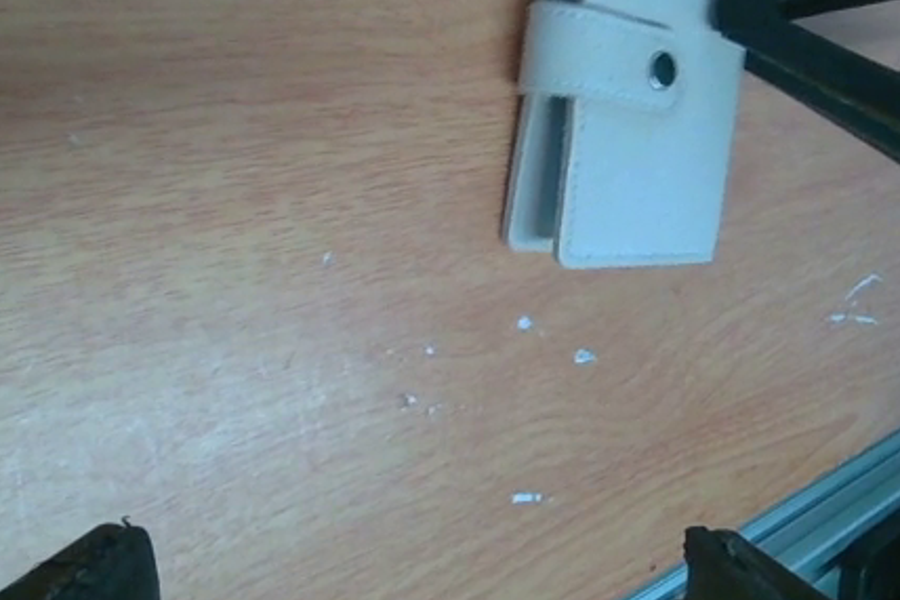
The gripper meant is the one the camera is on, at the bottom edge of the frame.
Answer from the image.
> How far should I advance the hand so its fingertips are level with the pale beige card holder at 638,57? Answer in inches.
Roughly 5.7 inches ahead of the tips.
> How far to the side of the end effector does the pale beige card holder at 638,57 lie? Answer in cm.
Roughly 5.6 centimeters to the right.
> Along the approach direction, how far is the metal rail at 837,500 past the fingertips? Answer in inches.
The metal rail at 837,500 is 9.2 inches ahead.
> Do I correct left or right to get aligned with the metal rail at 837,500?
Pretty sure it's right.
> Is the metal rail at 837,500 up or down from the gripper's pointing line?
You'd move down.
